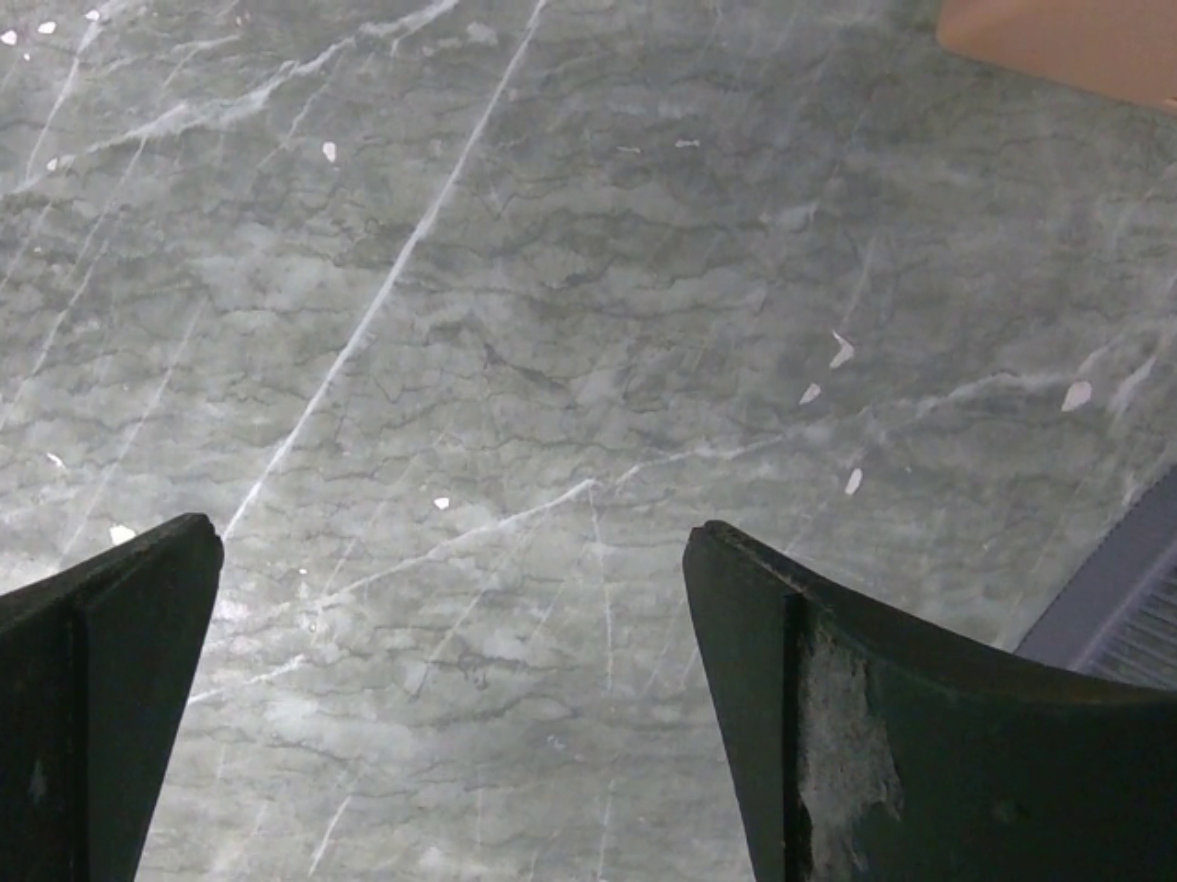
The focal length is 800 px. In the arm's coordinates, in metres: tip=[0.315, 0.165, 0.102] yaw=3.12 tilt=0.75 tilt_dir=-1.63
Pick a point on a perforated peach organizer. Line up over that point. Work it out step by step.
Perforated peach organizer: pixel (1152, 54)
Going straight down, the gripper lands at: (454, 460)
Error right in the image ≈ 0.184 m
Error up in the image ≈ 0.111 m
Image right, in the arm's axes = (cos(yaw), sin(yaw)) = (cos(3.12), sin(3.12)) = (-1.000, 0.022)
Image up, in the arm's axes = (-sin(yaw), cos(yaw)) = (-0.022, -1.000)
Move = error right × image right + error up × image up = 0.184 × (-1.000, 0.022) + 0.111 × (-0.022, -1.000) = (-0.186, -0.107) m
Target = tip + move = (0.315, 0.165) + (-0.186, -0.107) = (0.129, 0.058) m
Length of the move = √((-0.186)² + (-0.107)²) = 0.215 m
Already lined up (within 0.02 m)? 0.215 ≥ 0.02, so no
